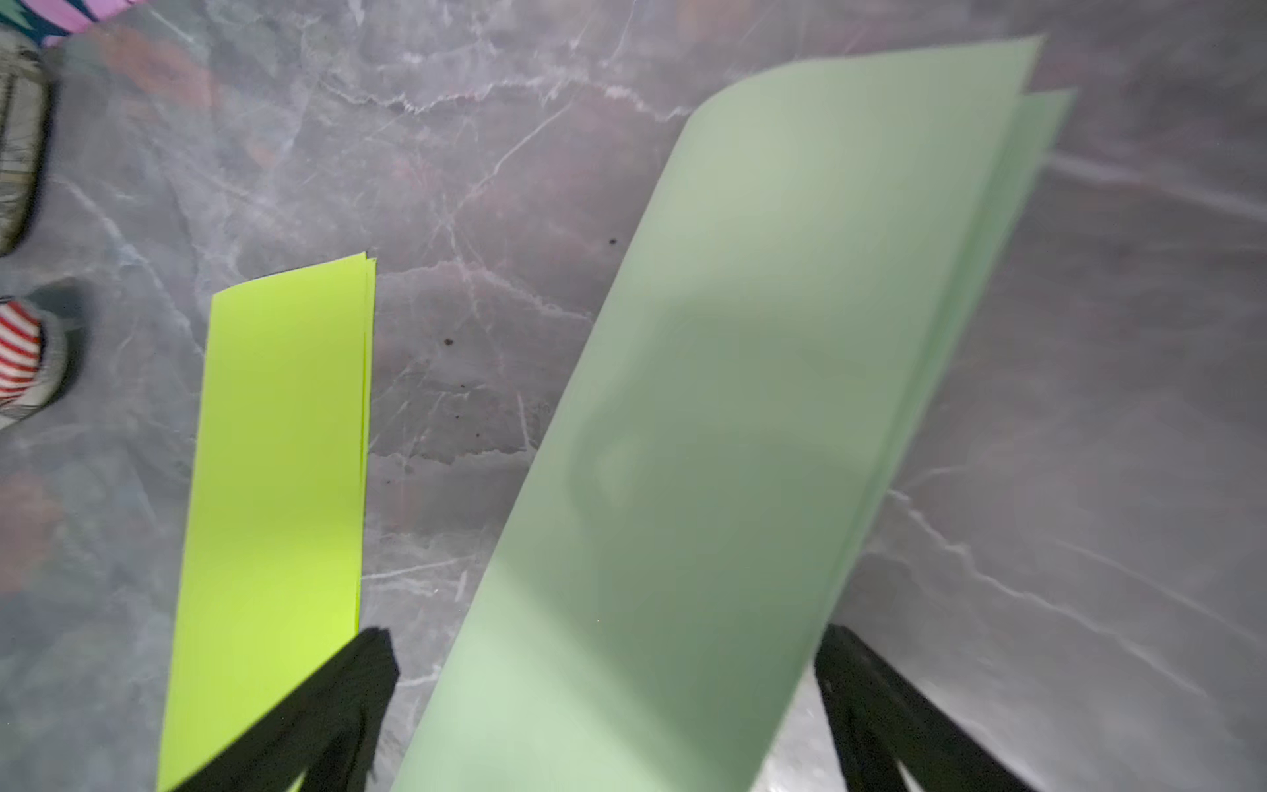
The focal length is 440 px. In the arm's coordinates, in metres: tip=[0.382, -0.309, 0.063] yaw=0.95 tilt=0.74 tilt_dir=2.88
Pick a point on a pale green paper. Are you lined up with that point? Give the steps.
Pale green paper: at (631, 515)
Spot straight below the gripper: (664, 595)
Gap right in the image ≈ -0.009 m
Gap up in the image ≈ 0.025 m
Image right, in the arm's axes = (cos(yaw), sin(yaw)) = (cos(0.95), sin(0.95)) = (0.582, 0.813)
Image up, in the arm's axes = (-sin(yaw), cos(yaw)) = (-0.813, 0.582)
Move = gap right · image right + gap up · image up = -0.009 · (0.582, 0.813) + 0.025 · (-0.813, 0.582) = (-0.026, 0.007) m
Target = tip + move = (0.382, -0.309) + (-0.026, 0.007) = (0.356, -0.302) m
Length of the move = √((-0.026)² + 0.007²) = 0.027 m
Lined up (within 0.02 m)? 0.027 ≥ 0.02, so no
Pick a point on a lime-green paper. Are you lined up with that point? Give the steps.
Lime-green paper: at (270, 573)
Spot straight below the gripper: (664, 595)
Gap right in the image ≈ -0.178 m
Gap up in the image ≈ 0.001 m
Image right, in the arm's axes = (cos(yaw), sin(yaw)) = (cos(0.95), sin(0.95)) = (0.582, 0.813)
Image up, in the arm's axes = (-sin(yaw), cos(yaw)) = (-0.813, 0.582)
Move = gap right · image right + gap up · image up = -0.178 · (0.582, 0.813) + 0.001 · (-0.813, 0.582) = (-0.104, -0.144) m
Target = tip + move = (0.382, -0.309) + (-0.104, -0.144) = (0.278, -0.453) m
Length of the move = √((-0.104)² + (-0.144)²) = 0.178 m
Lined up (within 0.02 m)? 0.178 ≥ 0.02, so no
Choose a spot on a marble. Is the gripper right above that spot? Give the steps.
Marble: at (270, 136)
Spot straight below the gripper: (664, 595)
Gap right in the image ≈ -0.215 m
Gap up in the image ≈ 0.218 m
Image right, in the arm's axes = (cos(yaw), sin(yaw)) = (cos(0.95), sin(0.95)) = (0.582, 0.813)
Image up, in the arm's axes = (-sin(yaw), cos(yaw)) = (-0.813, 0.582)
Move = gap right · image right + gap up · image up = -0.215 · (0.582, 0.813) + 0.218 · (-0.813, 0.582) = (-0.302, -0.048) m
Target = tip + move = (0.382, -0.309) + (-0.302, -0.048) = (0.080, -0.357) m
Length of the move = √((-0.302)² + (-0.048)²) = 0.306 m
Lined up (within 0.02 m)? 0.306 ≥ 0.02, so no
